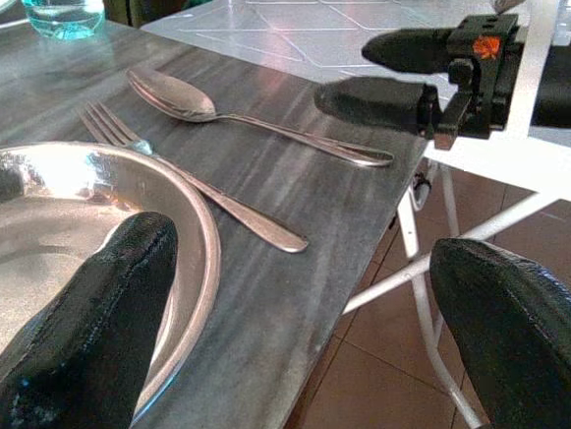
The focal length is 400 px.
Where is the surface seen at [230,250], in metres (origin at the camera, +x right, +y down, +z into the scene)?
(-0.027, 0.018, 0.197)

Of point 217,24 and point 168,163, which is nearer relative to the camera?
point 168,163

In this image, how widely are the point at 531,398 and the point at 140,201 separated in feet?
0.58

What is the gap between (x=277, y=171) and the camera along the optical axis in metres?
0.25

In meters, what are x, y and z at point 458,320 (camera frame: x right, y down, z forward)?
(0.039, 0.024, 0.089)

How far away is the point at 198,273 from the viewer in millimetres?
159

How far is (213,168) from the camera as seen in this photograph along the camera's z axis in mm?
245

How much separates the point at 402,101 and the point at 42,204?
7.37 inches

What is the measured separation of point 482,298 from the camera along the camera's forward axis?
0.264 feet

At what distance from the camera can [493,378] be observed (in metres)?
0.07

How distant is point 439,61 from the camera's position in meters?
0.23

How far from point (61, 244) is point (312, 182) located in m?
0.14

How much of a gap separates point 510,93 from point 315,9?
40.0 centimetres

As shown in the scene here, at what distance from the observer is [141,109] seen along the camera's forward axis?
11.47 inches

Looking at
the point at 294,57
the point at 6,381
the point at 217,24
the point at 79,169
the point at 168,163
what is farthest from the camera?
the point at 217,24

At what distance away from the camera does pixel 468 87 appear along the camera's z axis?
19.3 cm

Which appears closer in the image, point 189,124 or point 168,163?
point 168,163

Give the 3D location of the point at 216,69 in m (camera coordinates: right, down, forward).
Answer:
(-0.062, -0.130, 0.354)

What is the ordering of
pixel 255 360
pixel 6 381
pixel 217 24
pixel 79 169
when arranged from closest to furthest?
pixel 6 381 → pixel 255 360 → pixel 79 169 → pixel 217 24

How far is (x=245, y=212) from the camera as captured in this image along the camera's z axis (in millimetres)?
215

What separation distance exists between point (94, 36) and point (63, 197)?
0.866 ft

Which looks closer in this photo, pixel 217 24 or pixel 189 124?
pixel 189 124

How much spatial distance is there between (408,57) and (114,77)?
9.23 inches
